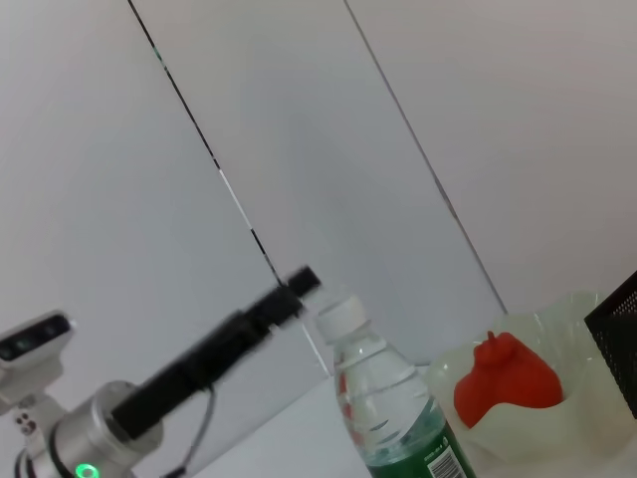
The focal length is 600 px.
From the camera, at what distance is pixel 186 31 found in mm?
877

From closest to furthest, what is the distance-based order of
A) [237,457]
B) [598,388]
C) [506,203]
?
[598,388]
[506,203]
[237,457]

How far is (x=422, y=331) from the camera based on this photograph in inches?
30.45

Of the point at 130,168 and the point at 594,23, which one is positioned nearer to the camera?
the point at 594,23

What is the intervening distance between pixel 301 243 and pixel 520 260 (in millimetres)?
356

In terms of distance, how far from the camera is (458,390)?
49.9 centimetres

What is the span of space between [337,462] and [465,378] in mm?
204

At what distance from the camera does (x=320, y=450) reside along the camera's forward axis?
2.245 feet

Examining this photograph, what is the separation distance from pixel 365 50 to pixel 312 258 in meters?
0.331

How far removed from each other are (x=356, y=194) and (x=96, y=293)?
391 mm

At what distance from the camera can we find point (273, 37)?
75.5cm

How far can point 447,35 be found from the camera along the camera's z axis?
578 mm

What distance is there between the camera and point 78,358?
0.822m

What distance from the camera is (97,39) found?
889 millimetres

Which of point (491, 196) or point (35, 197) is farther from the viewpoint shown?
point (35, 197)

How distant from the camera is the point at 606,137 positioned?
1.663ft

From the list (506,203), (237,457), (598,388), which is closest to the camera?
(598,388)

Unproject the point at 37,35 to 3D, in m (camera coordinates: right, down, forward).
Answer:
(-0.405, -0.288, 0.855)

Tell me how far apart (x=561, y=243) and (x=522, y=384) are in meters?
0.177

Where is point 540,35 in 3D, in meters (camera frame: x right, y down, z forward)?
(0.181, -0.173, 0.512)

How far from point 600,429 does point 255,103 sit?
590 millimetres

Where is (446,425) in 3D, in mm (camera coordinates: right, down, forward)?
(75, 115, 376)
